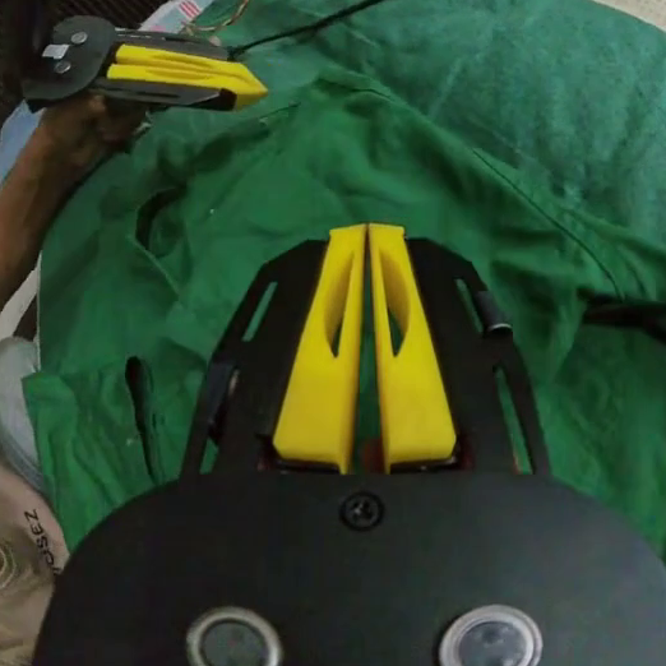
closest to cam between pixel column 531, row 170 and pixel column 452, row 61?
Pixel column 531, row 170 is closer to the camera.
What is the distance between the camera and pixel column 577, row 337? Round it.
It's about 16 cm away.
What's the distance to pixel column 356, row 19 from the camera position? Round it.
I'd estimate 30 cm.
